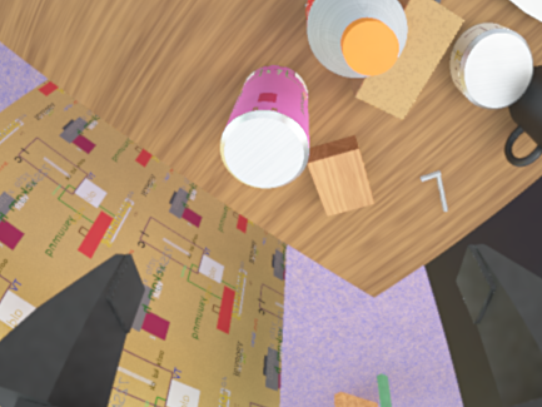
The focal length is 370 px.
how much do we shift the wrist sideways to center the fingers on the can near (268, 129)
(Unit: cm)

Should be 1.9 cm to the left.

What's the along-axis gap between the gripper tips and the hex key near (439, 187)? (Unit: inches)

Approximately 10.9 in.

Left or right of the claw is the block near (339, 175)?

Should be right.

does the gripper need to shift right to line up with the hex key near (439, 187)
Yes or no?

yes

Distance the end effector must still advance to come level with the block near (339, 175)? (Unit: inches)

10.0 in forward.

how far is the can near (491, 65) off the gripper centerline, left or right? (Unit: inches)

7.3 in to the right, approximately.

